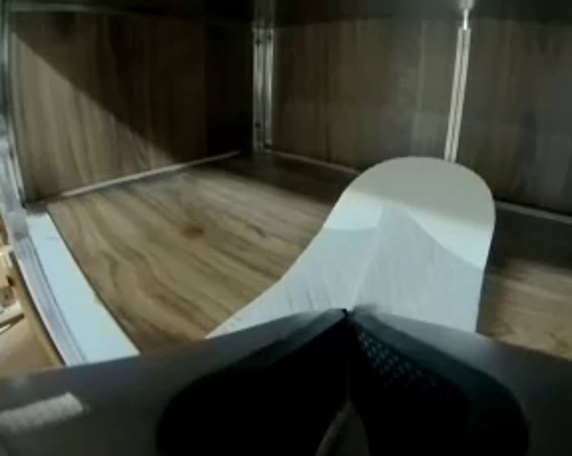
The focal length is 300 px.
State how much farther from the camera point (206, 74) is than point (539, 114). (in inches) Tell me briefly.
Approximately 8 in.

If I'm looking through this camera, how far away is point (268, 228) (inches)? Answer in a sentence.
The depth is 11 in.

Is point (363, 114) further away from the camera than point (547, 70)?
Yes

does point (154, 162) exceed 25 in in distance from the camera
No

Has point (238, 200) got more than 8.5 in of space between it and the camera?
Yes

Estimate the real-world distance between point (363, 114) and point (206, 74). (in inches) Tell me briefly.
About 11 in apart.

